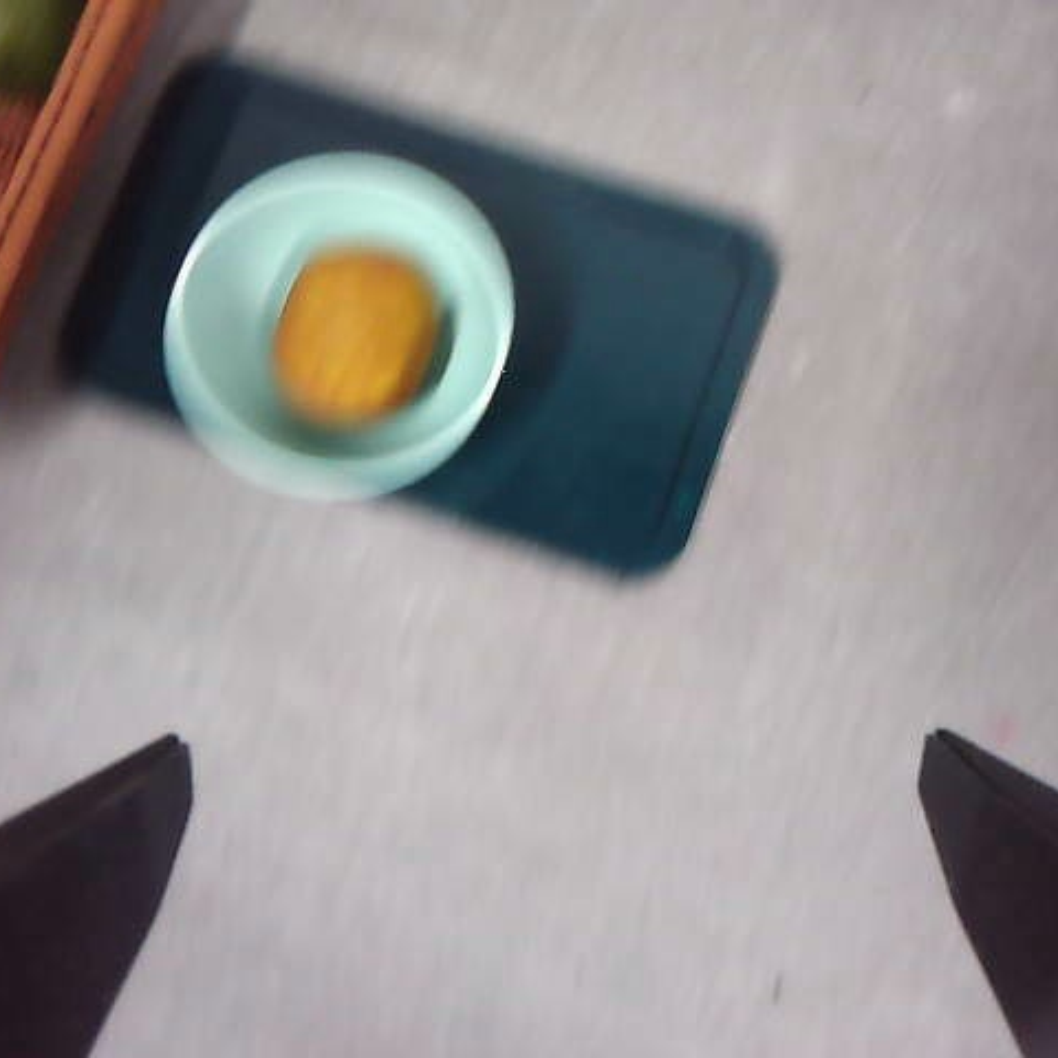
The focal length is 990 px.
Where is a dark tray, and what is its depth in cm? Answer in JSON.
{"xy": [589, 457], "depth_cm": 40.4}
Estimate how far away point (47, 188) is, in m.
0.366
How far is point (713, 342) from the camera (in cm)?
41.1
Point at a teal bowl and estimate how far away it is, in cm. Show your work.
Location: (314, 203)
Opposite edges: (178, 272), (498, 378)
Span in the image = √((498 − 178)² + (378 − 272)²) = 337 px
Physical span ≈ 12.1 cm
Distance = focal length × physical span / span in the image = 990 × 12.1 / 337 = 35.5 cm
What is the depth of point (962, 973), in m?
0.377
